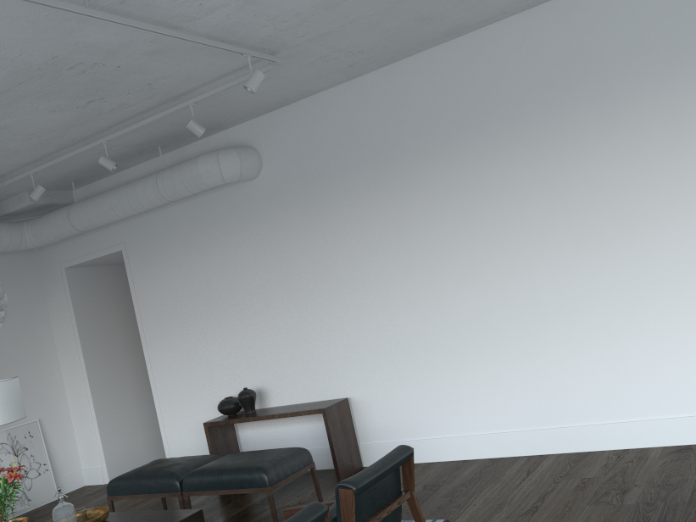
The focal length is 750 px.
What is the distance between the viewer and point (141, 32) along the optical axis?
4.28 metres

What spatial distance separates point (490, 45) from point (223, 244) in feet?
9.92

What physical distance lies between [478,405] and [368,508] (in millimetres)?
2570

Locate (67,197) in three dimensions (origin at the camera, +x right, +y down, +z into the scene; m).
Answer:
(-3.03, -0.68, 8.01)

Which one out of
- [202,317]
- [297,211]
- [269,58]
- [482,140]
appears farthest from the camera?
[202,317]

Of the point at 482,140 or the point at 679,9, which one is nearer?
the point at 679,9

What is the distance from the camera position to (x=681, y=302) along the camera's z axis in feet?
16.9

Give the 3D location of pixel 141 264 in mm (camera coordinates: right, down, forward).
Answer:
(-2127, 39, 7651)

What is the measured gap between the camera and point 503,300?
5.77m

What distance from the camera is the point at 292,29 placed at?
4789 mm

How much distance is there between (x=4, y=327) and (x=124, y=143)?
277 centimetres

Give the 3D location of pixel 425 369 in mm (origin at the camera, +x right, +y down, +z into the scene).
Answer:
(627, 888, 6147)

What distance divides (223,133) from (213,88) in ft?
4.48

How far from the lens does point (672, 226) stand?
5151 millimetres

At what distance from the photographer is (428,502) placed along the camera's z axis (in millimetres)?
5121

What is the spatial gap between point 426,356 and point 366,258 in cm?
96

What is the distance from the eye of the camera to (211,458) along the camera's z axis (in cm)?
598

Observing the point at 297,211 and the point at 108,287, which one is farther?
the point at 108,287

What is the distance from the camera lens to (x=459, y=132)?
5839mm

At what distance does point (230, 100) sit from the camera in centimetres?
604

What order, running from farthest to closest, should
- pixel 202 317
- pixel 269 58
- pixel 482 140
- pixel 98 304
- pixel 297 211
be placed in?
pixel 98 304
pixel 202 317
pixel 297 211
pixel 482 140
pixel 269 58

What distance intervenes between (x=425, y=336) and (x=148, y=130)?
9.56 ft

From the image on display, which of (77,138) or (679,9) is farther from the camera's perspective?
(77,138)
